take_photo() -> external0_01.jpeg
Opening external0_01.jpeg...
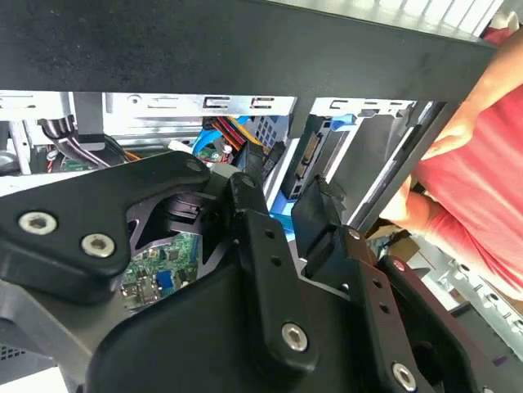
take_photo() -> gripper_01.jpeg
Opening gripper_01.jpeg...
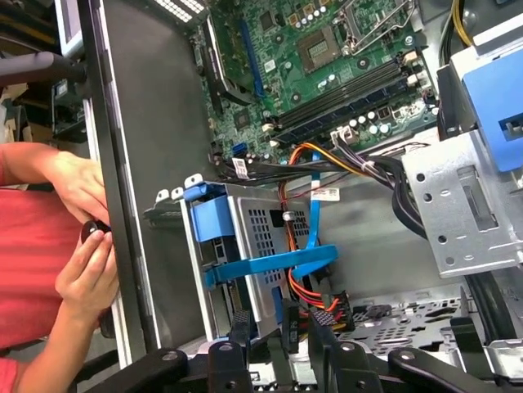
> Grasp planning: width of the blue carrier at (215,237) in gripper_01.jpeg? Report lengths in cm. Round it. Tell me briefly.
Looks like 3 cm.
